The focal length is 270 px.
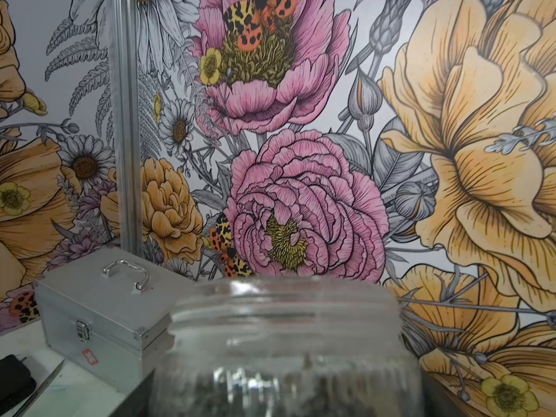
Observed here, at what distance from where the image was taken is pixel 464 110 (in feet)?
1.018

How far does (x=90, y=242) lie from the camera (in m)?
0.686

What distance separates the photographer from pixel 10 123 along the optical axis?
0.515 m

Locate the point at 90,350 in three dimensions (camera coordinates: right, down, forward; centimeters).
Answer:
(-33.9, 24.1, 48.5)

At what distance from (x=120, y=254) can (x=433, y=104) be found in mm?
631

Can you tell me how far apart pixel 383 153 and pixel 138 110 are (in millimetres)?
575

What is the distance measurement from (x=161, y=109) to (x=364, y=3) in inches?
17.99

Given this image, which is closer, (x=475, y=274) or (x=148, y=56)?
(x=475, y=274)

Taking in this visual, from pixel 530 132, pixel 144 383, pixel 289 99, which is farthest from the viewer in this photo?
pixel 289 99

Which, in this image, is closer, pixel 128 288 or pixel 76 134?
pixel 128 288

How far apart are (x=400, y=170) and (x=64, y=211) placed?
702 mm

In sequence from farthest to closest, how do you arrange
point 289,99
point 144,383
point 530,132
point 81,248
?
point 81,248, point 289,99, point 530,132, point 144,383

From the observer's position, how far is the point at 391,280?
1.283ft

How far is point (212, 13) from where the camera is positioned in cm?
49.2

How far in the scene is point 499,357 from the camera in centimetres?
32.5

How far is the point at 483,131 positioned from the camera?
30.4cm

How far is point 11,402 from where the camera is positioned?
438 mm

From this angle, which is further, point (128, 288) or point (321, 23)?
point (128, 288)

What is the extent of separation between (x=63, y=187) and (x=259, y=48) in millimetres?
510

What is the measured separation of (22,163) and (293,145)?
532mm

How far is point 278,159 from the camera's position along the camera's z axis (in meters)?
0.467

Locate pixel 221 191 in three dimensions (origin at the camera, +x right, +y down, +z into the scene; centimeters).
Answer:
(-11.5, -3.1, 55.5)

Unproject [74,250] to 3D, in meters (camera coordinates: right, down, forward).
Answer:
(-0.491, 0.095, 0.661)
